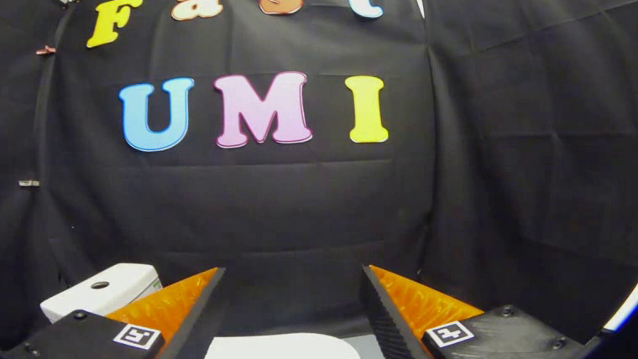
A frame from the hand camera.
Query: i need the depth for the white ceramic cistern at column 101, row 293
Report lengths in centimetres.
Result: Looks like 37.1cm.
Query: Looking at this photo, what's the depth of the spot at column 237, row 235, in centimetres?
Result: It's 93.6cm away.
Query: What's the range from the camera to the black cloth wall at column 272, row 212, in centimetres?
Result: That's 95.7cm.
